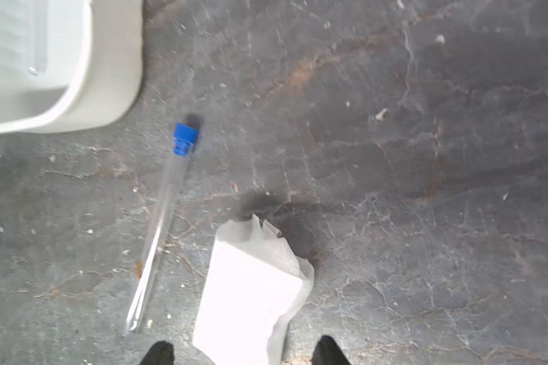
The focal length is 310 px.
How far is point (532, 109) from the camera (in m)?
0.159
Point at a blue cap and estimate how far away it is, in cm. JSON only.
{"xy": [184, 132], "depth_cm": 22.2}
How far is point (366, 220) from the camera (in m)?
0.187
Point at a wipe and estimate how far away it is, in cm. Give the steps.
Position in the image: (259, 281)
Endpoints: (206, 280), (293, 315)
Apparent span = sqrt((293 - 206)^2 + (315 - 280)^2) = 94 px
Physical span: about 5.3 cm
Distance from the camera = focal length * physical span / apparent span = 310 * 5.3 / 94 = 17.5 cm
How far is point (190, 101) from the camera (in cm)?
23.5
